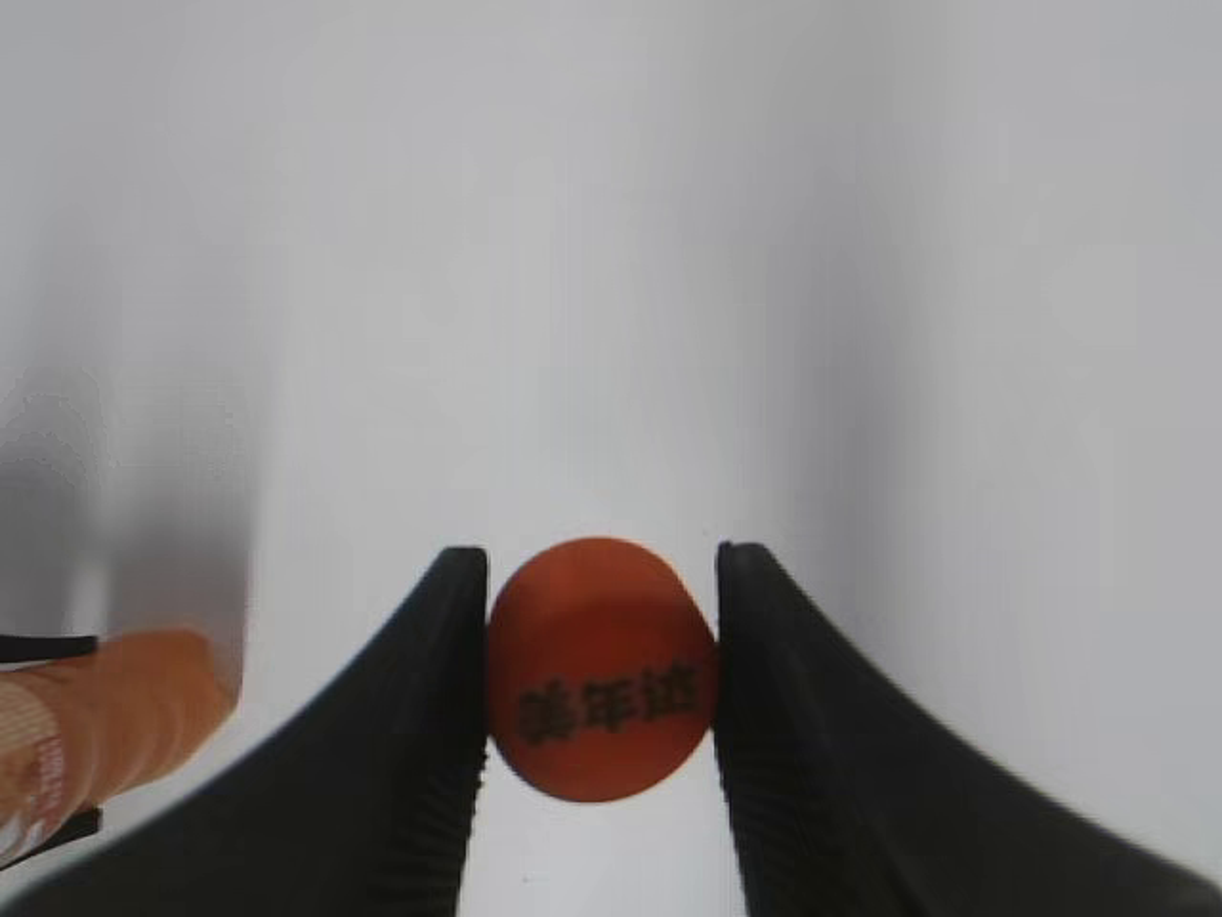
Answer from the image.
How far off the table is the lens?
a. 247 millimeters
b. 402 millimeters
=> b.
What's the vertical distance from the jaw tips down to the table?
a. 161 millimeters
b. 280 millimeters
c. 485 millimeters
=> b.
